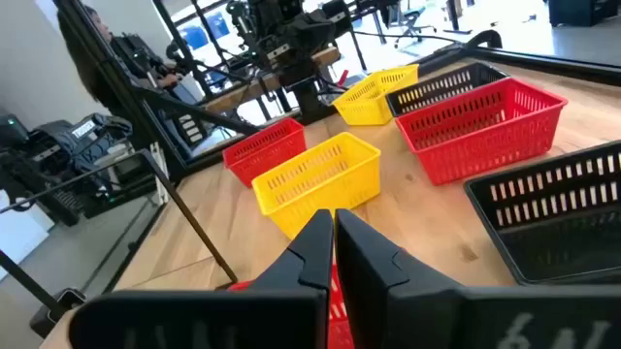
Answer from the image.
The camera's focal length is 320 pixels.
Can you tell me the distance from the gripper's fingers to the red basket near (462, 121)? ~402 millimeters
